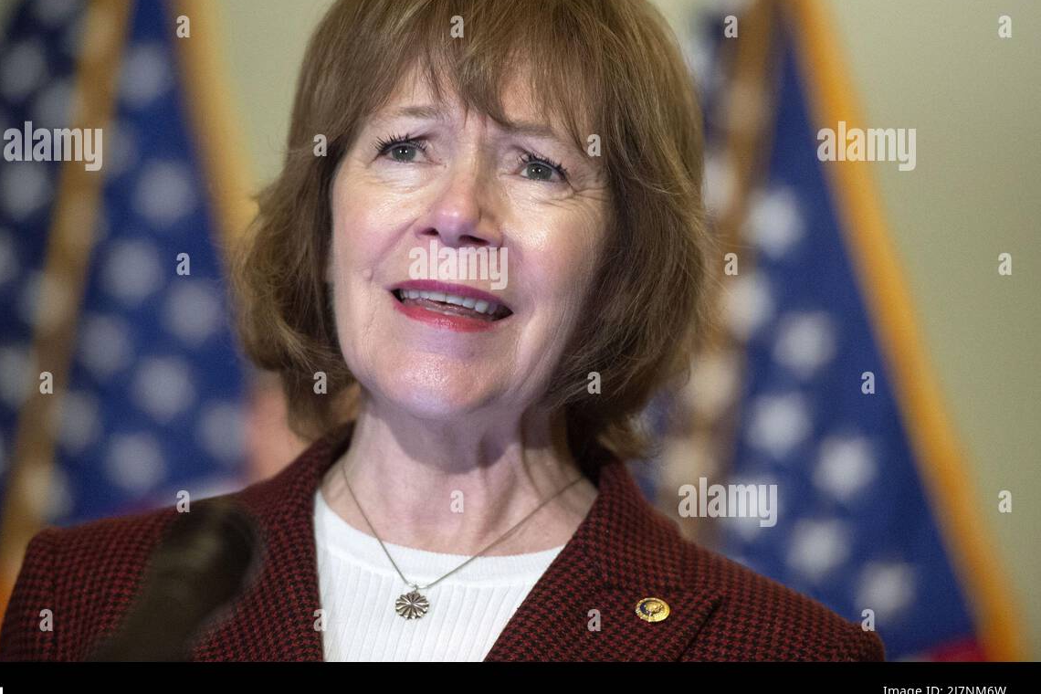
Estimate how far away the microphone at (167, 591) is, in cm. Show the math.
Edge pixels: (236, 503), (136, 662)
Physical size parallel to the image plane ≈ 18.7 cm
Size in pixels = √((236 − 136)² + (662 − 503)²) = 188 px
Focal length ≈ 1180 px
Depth = focal length × physical size ÷ size in pixels = 1180 × 18.7 ÷ 188 = 117.4 cm
